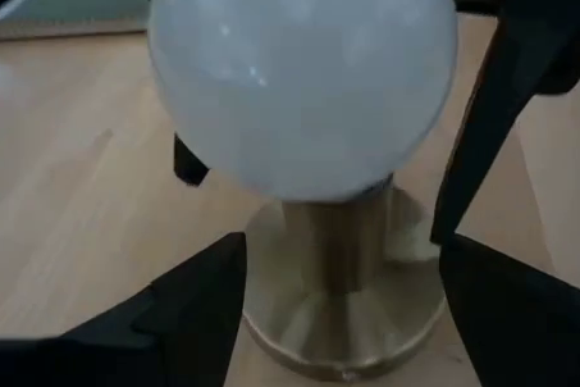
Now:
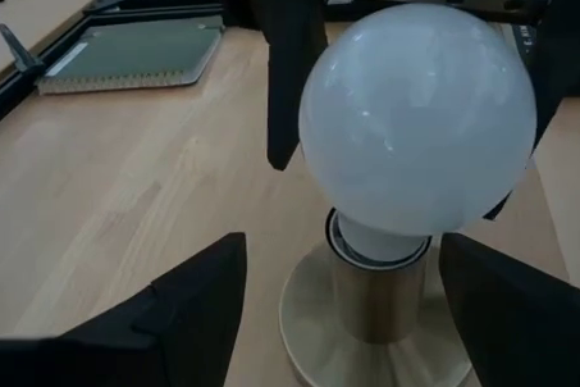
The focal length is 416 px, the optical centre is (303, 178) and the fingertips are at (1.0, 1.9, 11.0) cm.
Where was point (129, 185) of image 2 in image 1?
[77, 134]
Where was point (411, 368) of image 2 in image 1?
[374, 319]
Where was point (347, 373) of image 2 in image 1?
[309, 328]
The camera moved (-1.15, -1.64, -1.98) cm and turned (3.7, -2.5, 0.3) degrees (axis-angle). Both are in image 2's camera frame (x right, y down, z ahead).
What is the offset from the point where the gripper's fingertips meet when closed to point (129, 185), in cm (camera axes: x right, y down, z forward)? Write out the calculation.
In image 1: (77, 134)
Lens distortion: small
Without the rotation = (77, 134) rotated by (-3.7, 2.5, -0.3) degrees = (101, 163)
Shift in x = 101 - 129 = -28 px
Pixels from centre = 101 - 303 = -202 px
Depth = (focal length * move right - pixels from centre * move ahead) / shift = (416 * (-1.15) - (-202) * (-1.98)) / (-28) = (-478.4 - 399.96) / (-28) = -878.36 / (-28) = 31.4 cm
Right of the camera = (x - centre x) * depth / focal length = (129 - 303) * 31.4 / 416 = -13.1 cm
Down from the camera = (y - centre y) * depth / focal length = (185 - 178) * 31.4 / 416 = 0.5 cm
Offset = (right, down, depth) - fingertips = (-13.1, 0.5, 31.4) - (1.0, 1.9, 11.0) = (-14.1, -1.4, 20.4) cm
Would closing now pinch that exact spot? no
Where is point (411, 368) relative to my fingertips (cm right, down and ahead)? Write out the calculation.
In image 1: (374, 319)
Lens distortion: small, but the point shifts too little to triangulate reliably
Depth ~ 19.1 cm
Right of the camera = (x - centre x) * depth / focal length = (411 - 303) * 19.1 / 416 = 5.0 cm
Down from the camera = (y - centre y) * depth / focal length = (368 - 178) * 19.1 / 416 = 8.7 cm
Offset = (right, down, depth) - fingertips = (5.0, 8.7, 19.1) - (1.0, 1.9, 11.0) = (4.0, 6.8, 8.1) cm
Would closing now pinch that exact spot? no
